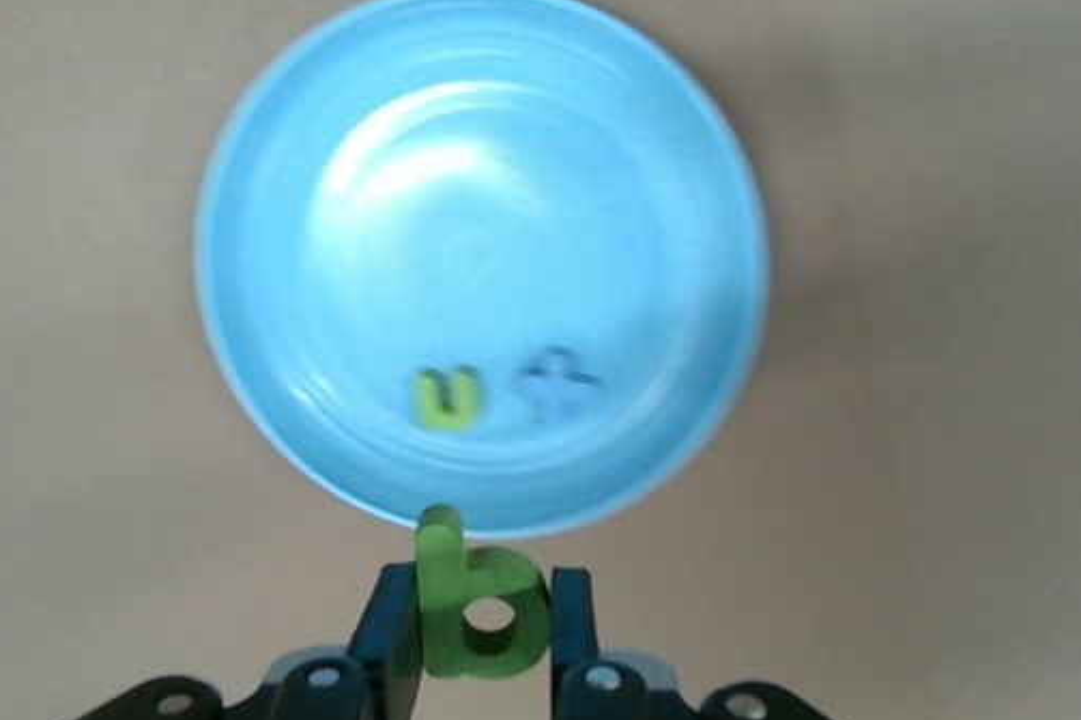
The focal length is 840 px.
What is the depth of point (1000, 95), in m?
0.293
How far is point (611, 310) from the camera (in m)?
0.316
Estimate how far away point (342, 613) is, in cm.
36.5
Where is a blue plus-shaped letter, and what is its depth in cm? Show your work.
Position in the image: (555, 385)
Endpoints: (538, 364), (577, 410)
Size in pixels = √((577 − 538)² + (410 − 364)²) = 60 px
Real size ≈ 2.3 cm
Distance = focal length × real size / size in pixels = 840 × 2.3 / 60 = 32.2 cm
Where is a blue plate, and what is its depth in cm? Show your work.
Position in the image: (482, 246)
Endpoints: (201, 213), (763, 303)
Size in pixels = √((763 − 201)² + (303 − 213)²) = 569 px
Real size ≈ 19.9 cm
Distance = focal length × real size / size in pixels = 840 × 19.9 / 569 = 29.4 cm
